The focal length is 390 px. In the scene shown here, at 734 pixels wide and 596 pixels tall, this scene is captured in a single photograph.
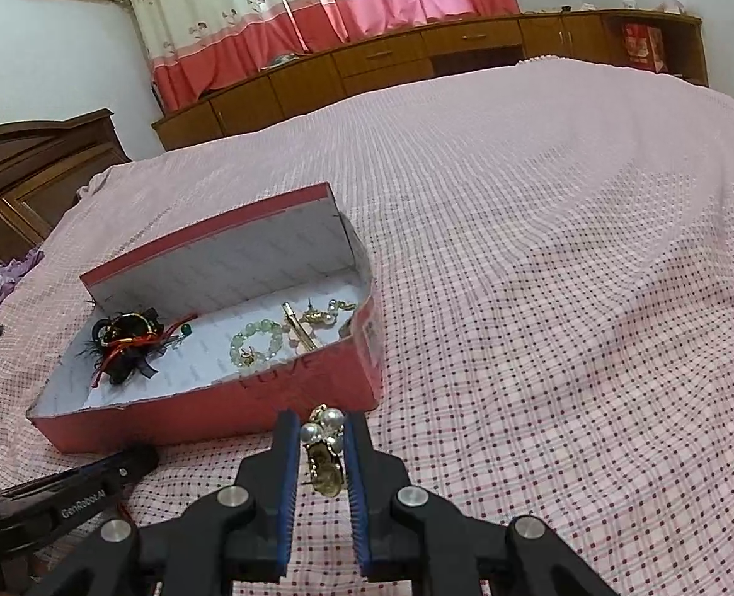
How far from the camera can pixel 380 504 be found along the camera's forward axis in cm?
7.8

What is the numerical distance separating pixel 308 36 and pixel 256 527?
8.262ft

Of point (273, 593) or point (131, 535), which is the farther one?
point (273, 593)

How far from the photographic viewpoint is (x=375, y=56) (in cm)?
185.4

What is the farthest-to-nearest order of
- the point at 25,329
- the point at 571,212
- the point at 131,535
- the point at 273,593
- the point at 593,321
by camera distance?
the point at 25,329 → the point at 571,212 → the point at 593,321 → the point at 273,593 → the point at 131,535

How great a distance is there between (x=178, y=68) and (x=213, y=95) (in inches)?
15.33

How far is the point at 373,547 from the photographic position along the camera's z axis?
0.066 m

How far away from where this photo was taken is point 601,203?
29.2 cm

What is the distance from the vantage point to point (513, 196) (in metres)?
0.345

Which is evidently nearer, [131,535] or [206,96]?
[131,535]

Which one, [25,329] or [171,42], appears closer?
[25,329]

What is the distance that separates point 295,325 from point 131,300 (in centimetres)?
19.8

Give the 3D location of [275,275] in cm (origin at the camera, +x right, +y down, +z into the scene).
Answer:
(-8.3, -2.1, 34.4)

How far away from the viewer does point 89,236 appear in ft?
2.455

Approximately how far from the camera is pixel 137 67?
1843 millimetres

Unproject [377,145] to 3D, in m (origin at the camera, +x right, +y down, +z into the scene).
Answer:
(0.022, -0.259, 0.621)

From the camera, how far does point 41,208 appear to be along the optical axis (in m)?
0.976

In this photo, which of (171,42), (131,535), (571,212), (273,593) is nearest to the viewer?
(131,535)

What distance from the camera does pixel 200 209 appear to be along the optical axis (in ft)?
2.104

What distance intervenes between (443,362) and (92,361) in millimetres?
330

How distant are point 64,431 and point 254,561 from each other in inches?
10.30

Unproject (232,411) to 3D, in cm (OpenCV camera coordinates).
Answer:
(-7.6, 6.4, 20.2)

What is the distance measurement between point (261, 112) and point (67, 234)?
5.169ft
